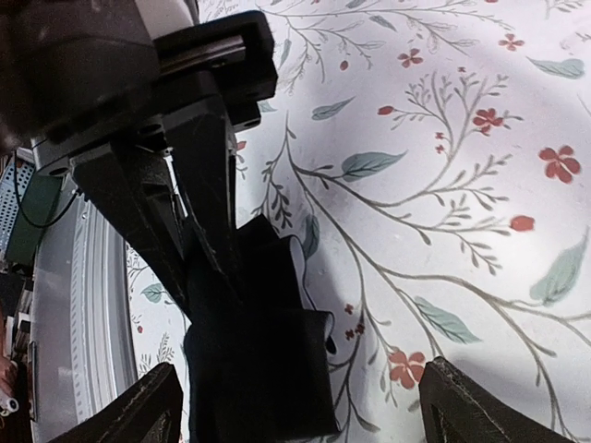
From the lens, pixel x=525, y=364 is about 0.077 meters away.
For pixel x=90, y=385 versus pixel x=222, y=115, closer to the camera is pixel x=222, y=115.
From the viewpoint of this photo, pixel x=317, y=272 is 0.137 meters away.
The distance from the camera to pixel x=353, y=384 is 0.110 meters.
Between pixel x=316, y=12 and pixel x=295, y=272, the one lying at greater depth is pixel x=316, y=12.
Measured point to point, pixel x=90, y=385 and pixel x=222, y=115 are 0.309 meters apart.
